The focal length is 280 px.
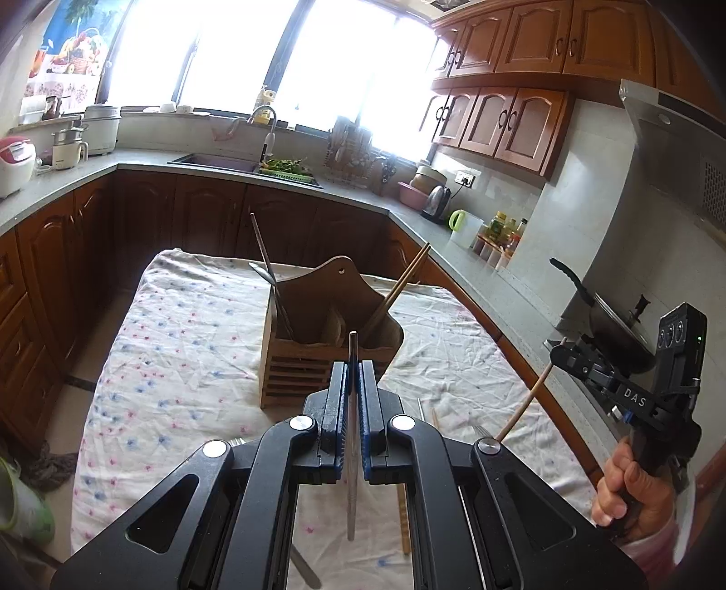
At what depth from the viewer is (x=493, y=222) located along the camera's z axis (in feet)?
4.179

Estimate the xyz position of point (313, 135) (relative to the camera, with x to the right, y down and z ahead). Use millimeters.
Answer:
(-220, -1008, 1528)

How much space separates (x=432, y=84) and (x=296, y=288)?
1.882 m

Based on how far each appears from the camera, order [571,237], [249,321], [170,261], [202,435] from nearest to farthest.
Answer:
[202,435]
[249,321]
[170,261]
[571,237]

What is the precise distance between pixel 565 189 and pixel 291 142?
1.493m

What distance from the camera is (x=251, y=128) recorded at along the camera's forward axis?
1402 millimetres

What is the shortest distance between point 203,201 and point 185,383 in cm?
109.6

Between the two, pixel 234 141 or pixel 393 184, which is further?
pixel 393 184

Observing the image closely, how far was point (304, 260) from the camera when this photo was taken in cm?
143.0

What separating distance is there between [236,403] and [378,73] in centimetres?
215.4

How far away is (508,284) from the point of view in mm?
982

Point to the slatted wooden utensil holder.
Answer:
(317, 336)

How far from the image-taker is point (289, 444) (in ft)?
0.211

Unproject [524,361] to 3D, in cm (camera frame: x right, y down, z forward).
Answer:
(43.1, 15.5, 58.0)

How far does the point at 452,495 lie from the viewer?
0.045m

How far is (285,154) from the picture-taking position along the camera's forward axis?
5.026ft

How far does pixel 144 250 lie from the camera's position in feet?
3.774

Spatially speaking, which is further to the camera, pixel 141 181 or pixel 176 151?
pixel 176 151
